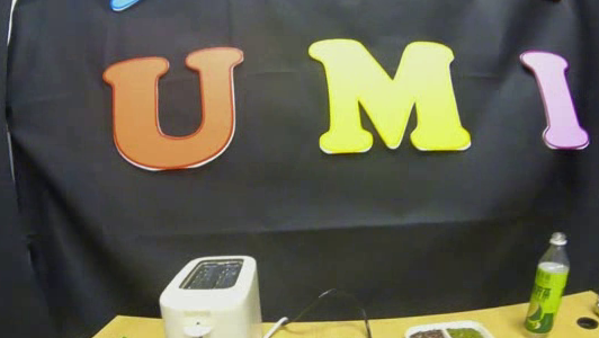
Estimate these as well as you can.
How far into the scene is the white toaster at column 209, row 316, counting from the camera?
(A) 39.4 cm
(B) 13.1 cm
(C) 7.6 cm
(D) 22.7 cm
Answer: A
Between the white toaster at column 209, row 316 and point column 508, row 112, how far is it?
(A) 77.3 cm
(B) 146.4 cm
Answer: A
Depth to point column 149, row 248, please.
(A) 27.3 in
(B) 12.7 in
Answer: A
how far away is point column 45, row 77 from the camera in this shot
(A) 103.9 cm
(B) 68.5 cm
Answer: B
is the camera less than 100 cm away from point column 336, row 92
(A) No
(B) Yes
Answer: B
